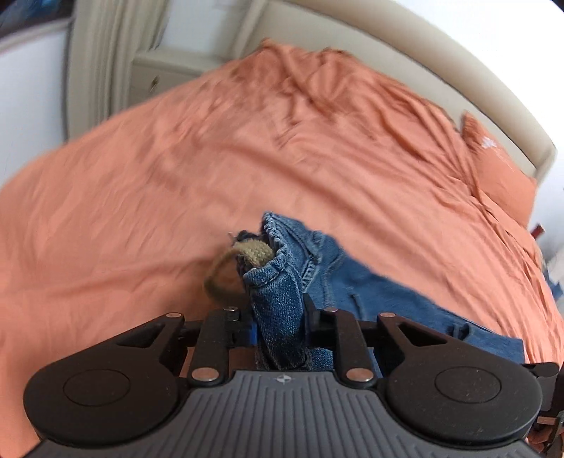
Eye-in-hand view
Which of point (476, 407) or point (473, 139) is the shorter distance from the camera?
=> point (476, 407)
Which one is closer up, point (457, 121) or point (486, 276)?
=> point (486, 276)
Give the depth of point (90, 93) relative to the camera. (Unit: millimeters) Just the number.
=> 731
Between point (109, 112) and point (90, 93), how far is it (millimeters)? Just the number.
=> 199
Is point (109, 112) more than 710 millimetres from where the picture was taken? Answer yes or no.
=> yes
So how far is point (476, 407) from point (486, 276) (millimeters)? Just the number.
=> 676
